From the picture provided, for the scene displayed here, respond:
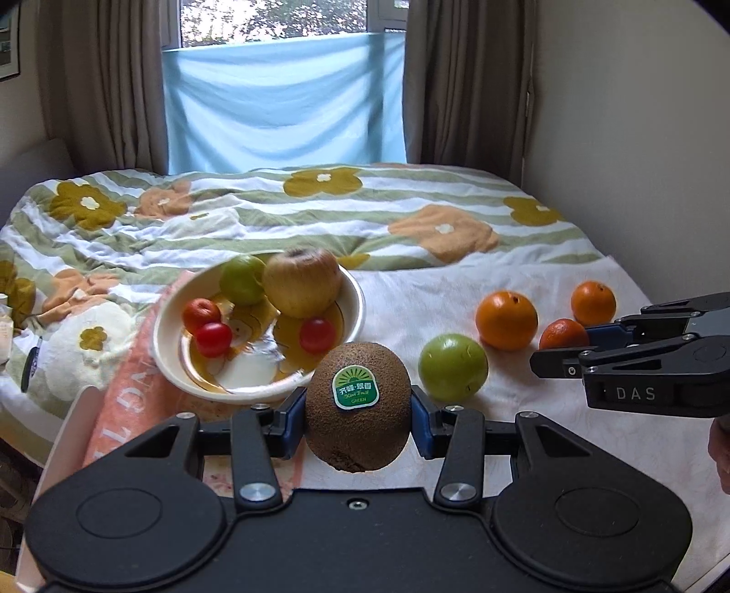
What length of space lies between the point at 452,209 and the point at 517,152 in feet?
2.310

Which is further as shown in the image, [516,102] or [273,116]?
[273,116]

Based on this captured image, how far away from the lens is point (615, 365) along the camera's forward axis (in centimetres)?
12.6

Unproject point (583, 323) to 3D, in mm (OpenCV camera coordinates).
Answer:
(254, 7, 322)

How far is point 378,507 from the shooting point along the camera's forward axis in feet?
0.198

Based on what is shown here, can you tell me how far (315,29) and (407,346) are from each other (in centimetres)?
150.8

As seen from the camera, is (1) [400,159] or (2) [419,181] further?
(1) [400,159]

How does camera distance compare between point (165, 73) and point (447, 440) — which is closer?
point (447, 440)

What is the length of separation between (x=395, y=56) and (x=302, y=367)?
4.962 ft

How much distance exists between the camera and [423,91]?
118.4cm

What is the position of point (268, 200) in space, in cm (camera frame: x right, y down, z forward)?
(-27.3, -36.0, 97.9)

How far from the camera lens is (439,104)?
121.0 cm

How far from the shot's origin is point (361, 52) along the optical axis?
115.6 centimetres

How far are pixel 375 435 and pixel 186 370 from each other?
21.5 centimetres

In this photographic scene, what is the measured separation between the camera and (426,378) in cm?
24.6

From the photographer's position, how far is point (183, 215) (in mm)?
967

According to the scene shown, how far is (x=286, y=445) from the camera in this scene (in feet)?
0.330

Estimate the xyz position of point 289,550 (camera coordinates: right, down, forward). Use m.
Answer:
(-0.012, 0.040, 0.047)

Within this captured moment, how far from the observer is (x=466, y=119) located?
1.252m

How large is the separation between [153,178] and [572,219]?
5.570 ft

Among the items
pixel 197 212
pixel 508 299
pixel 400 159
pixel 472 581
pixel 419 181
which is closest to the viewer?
pixel 472 581

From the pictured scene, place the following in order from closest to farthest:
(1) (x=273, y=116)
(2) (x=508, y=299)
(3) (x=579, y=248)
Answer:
(2) (x=508, y=299)
(3) (x=579, y=248)
(1) (x=273, y=116)

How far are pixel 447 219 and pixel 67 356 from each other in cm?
97.4
